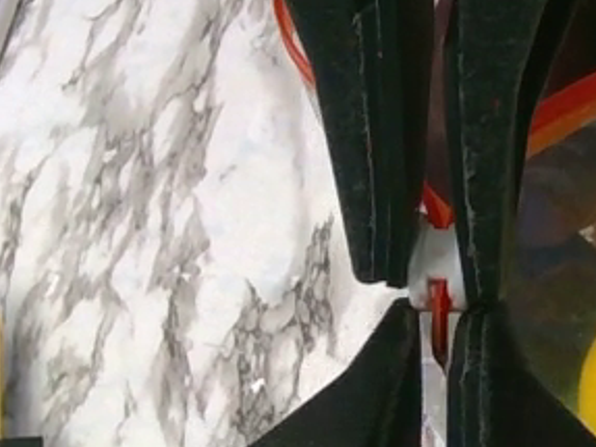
Query: If I'm looking through this camera, how far away is the point at x=549, y=410 in cm? Answer in JSON.
Result: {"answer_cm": 9.3}
Query: Who's closer to the camera, the point at x=225, y=445 or the point at x=82, y=57? Answer in JSON.
Result: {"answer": "point at x=225, y=445"}
Query: the point at x=248, y=379 vs the point at x=459, y=389, which is further away
Answer in JSON.
Result: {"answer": "point at x=248, y=379"}
Query: From this vantage point, how far off is the point at x=100, y=421 in cm? Answer in JSON.
Result: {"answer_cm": 52.3}
Query: From this vantage point, how far off is the point at x=235, y=352 in cm? Answer in JSON.
Result: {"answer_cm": 48.3}
Query: For the log: distance between the point at x=248, y=379 and the point at x=459, y=389 in cm? Answer in JSON.
Result: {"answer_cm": 37.4}
Query: Between the point at x=235, y=352 and the point at x=100, y=421, how far is it in cm? Answer in JSON.
Result: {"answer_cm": 9.3}
